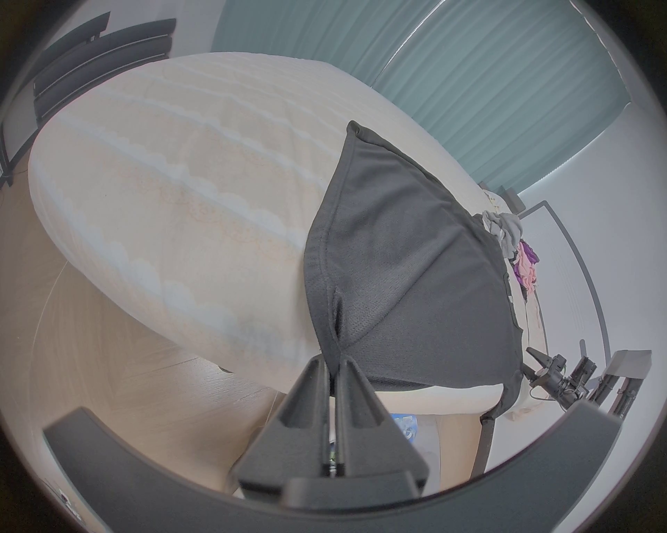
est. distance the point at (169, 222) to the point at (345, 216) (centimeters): 14.1
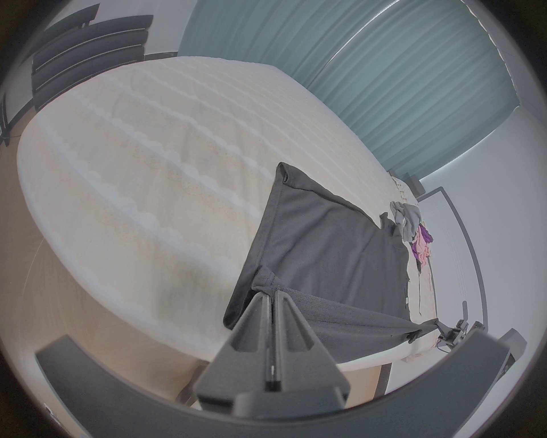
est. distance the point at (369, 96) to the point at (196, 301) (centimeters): 186.2
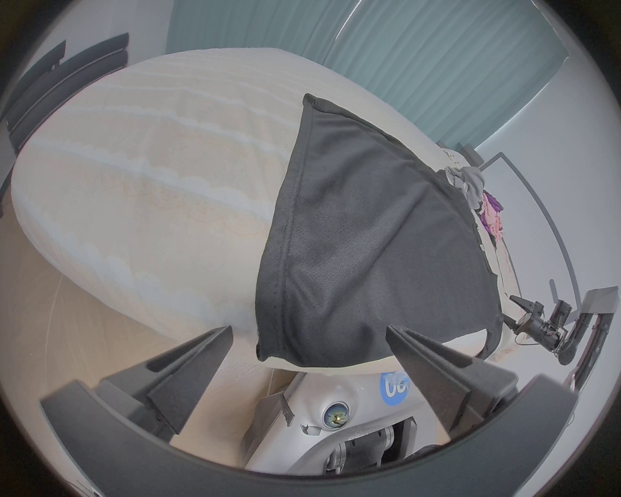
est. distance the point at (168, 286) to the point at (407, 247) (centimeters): 21.1
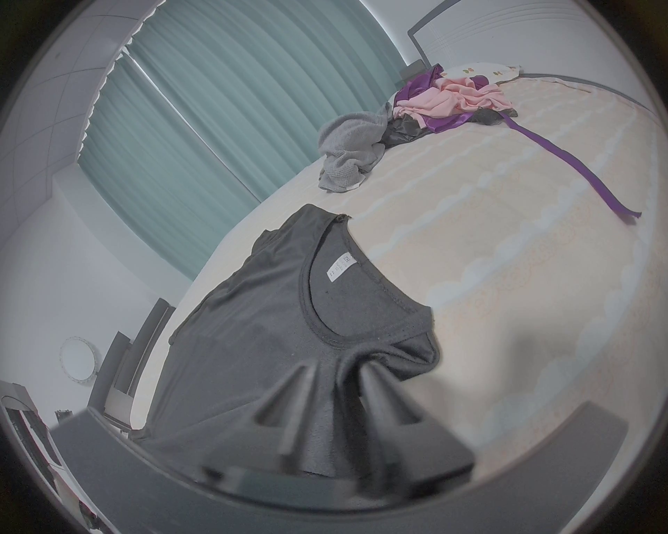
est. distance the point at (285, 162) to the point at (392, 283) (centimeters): 162.2
